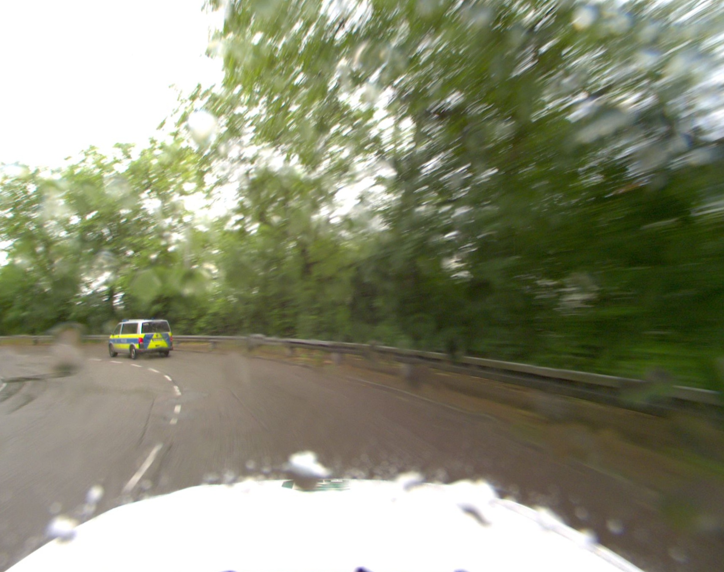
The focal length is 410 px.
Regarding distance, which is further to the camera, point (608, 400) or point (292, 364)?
point (292, 364)

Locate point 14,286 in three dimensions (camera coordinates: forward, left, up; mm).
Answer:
(31537, 29572, 53)

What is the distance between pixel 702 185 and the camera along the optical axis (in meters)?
6.35

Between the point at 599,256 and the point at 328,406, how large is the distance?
5948 millimetres

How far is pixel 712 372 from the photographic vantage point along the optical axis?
5581 mm

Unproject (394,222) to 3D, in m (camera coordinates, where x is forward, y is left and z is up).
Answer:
(11.69, -0.79, 1.67)

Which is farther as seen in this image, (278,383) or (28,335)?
(28,335)

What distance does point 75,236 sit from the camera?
2899 cm

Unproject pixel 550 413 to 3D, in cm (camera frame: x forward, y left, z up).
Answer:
(537, -230, -159)

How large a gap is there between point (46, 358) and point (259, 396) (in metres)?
21.2

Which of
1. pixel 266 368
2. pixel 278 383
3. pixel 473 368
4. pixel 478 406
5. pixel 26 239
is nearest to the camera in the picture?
pixel 478 406

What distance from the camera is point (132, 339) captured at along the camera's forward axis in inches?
753

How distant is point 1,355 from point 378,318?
26352mm

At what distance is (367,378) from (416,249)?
166 inches

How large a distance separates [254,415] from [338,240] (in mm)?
15880

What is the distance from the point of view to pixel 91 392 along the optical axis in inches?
384

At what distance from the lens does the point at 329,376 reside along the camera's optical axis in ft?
36.0

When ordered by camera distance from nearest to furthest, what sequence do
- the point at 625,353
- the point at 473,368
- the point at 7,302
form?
the point at 473,368 < the point at 625,353 < the point at 7,302

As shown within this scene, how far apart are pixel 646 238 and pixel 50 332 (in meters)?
40.3

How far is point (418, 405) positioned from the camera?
23.2 feet

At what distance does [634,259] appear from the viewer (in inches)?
328

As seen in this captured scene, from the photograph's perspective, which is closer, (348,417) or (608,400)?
(608,400)

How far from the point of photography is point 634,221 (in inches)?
292
